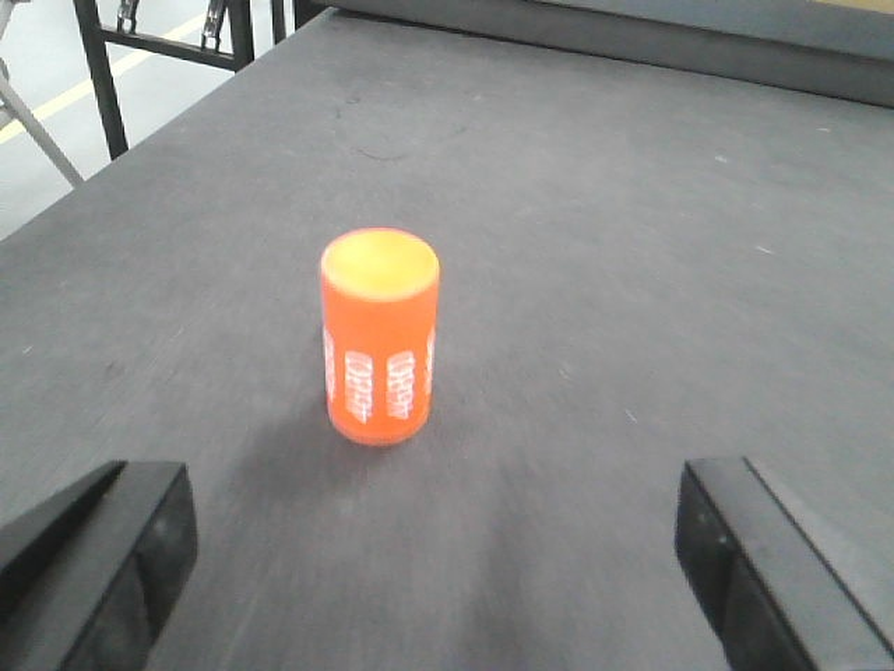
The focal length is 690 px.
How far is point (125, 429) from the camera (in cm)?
29.2
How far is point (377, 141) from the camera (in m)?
0.498
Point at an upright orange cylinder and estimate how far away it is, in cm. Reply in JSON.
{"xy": [380, 337], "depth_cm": 25.5}
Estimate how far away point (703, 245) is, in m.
0.431
